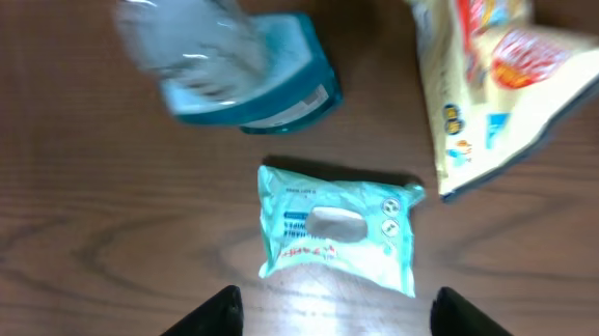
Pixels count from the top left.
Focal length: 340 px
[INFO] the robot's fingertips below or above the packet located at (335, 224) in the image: below
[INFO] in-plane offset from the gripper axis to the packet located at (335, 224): right 0.2 cm, then down 5.7 cm
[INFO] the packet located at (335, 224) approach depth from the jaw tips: 13.2 cm
